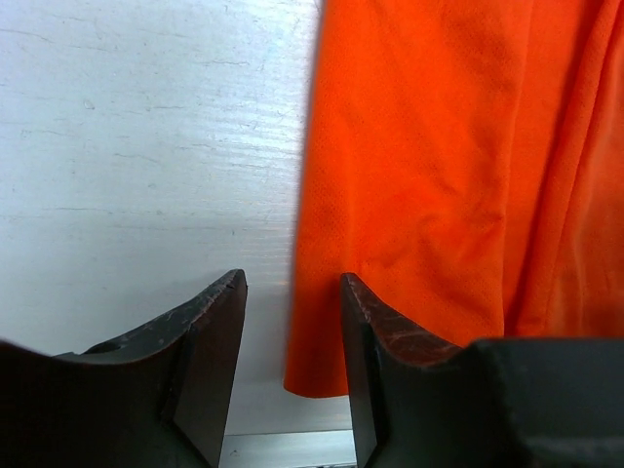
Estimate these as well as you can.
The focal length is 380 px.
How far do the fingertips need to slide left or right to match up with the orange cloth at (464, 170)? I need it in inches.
The lateral shift required before the jaws line up with the orange cloth at (464, 170) is 3.0 inches to the right.
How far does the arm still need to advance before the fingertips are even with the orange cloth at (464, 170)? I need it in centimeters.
The fingertips would draw level with the orange cloth at (464, 170) after a forward move of 4.9 centimeters.
